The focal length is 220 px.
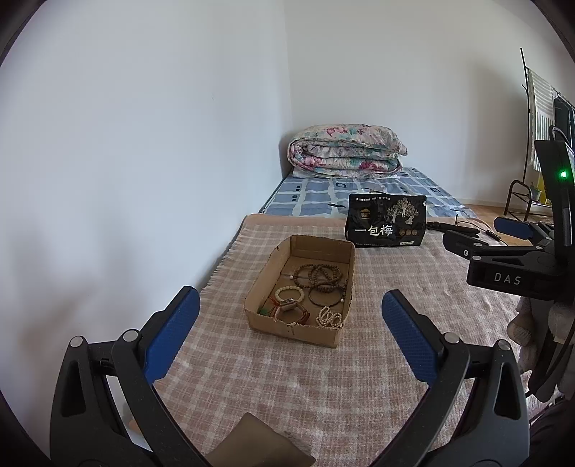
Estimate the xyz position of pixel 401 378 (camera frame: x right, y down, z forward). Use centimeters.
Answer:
(17.8, 23.8, 25.3)

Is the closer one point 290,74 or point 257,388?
point 257,388

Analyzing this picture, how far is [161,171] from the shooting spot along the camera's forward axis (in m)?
0.355

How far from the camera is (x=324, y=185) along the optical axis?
3.911 ft

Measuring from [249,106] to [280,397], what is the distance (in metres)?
0.887

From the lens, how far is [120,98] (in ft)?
0.725

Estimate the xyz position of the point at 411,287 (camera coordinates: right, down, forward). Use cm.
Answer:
(27.9, 13.8, 43.3)

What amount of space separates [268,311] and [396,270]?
0.322m

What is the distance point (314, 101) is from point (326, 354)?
1715 millimetres

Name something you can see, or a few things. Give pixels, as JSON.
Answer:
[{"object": "bead bracelets", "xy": [318, 278]}]

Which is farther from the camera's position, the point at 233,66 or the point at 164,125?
the point at 233,66

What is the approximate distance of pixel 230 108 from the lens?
609 millimetres

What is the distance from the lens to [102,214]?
0.756 feet

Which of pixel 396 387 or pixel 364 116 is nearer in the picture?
pixel 396 387

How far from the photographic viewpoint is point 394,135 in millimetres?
1147

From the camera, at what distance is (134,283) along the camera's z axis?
0.292 m

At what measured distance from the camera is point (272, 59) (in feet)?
3.260

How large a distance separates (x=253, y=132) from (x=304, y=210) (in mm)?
381
